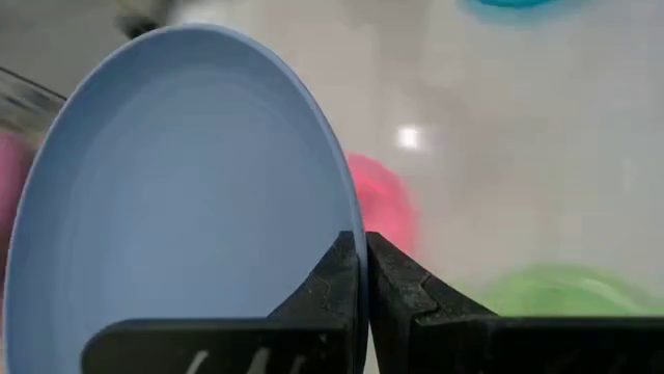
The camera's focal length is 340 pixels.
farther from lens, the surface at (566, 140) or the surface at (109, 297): The surface at (566, 140)
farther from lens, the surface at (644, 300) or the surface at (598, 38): The surface at (598, 38)
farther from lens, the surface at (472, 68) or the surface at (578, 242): The surface at (472, 68)
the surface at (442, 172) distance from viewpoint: 343 mm
